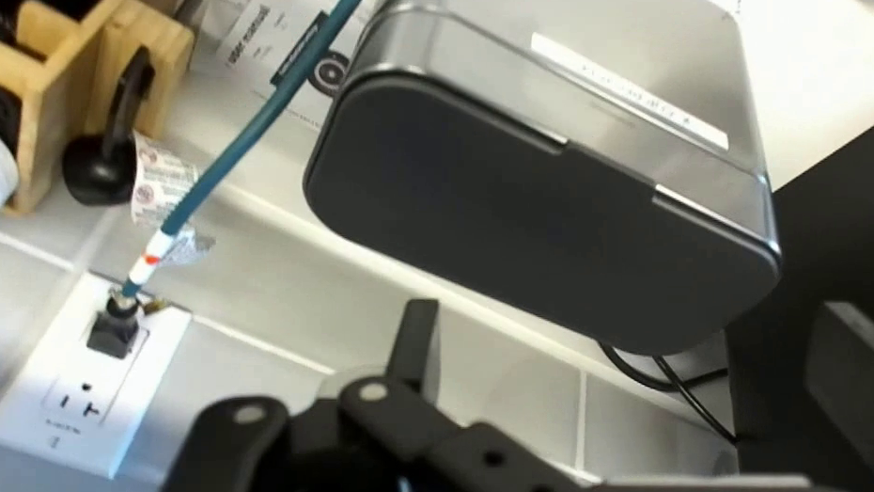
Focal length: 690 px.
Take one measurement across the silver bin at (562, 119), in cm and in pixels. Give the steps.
Real size ≈ 22.2 cm
Edges: (360, 37), (774, 209)
Size in the image = sqrt((774 - 360)^2 + (209 - 37)^2) = 448 px
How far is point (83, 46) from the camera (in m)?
0.358
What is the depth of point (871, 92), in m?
0.510
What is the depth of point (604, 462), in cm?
59.4
